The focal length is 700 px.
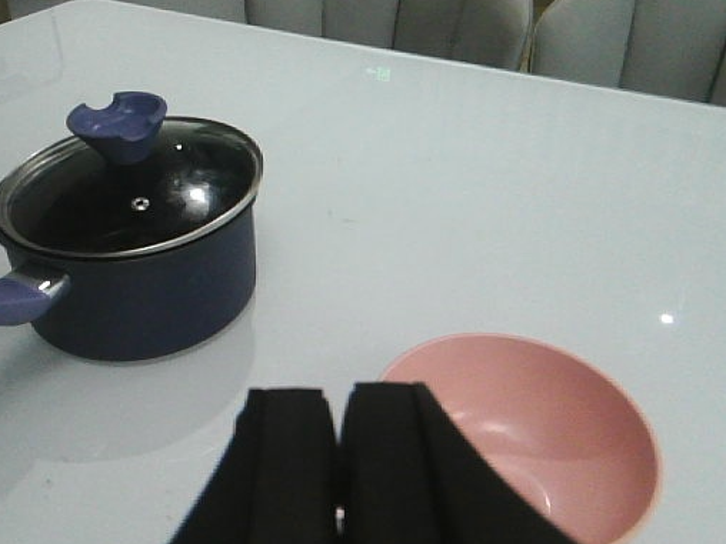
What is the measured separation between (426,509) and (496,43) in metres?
1.070

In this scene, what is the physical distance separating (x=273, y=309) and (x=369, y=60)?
1.687 feet

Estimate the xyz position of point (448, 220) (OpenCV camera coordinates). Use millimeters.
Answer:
(71, -43, 597)

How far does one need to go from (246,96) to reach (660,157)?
0.444 meters

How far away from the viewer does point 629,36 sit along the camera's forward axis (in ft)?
3.477

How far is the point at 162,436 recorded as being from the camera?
400mm

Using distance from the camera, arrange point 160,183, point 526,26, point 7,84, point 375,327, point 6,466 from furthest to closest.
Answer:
1. point 526,26
2. point 7,84
3. point 375,327
4. point 160,183
5. point 6,466

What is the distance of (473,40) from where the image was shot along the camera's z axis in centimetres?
111.3

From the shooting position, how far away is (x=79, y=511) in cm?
35.8

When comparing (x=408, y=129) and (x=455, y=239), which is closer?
(x=455, y=239)

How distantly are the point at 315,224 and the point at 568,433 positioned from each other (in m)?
0.281

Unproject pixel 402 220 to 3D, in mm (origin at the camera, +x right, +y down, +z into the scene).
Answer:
(33, -43, 594)

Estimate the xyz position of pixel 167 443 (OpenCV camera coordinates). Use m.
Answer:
(-0.110, 0.096, 0.395)

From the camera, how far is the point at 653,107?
80.2cm

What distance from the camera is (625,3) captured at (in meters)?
1.041

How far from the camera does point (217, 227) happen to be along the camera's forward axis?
411 mm

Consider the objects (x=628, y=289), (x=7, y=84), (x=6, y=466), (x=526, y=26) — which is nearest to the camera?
(x=6, y=466)

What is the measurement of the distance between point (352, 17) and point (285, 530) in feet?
4.113

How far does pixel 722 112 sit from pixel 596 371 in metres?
0.549

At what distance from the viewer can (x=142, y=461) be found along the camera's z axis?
0.385 m

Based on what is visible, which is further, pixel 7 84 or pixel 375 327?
pixel 7 84

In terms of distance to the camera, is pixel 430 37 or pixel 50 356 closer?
pixel 50 356

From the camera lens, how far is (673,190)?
65.0cm
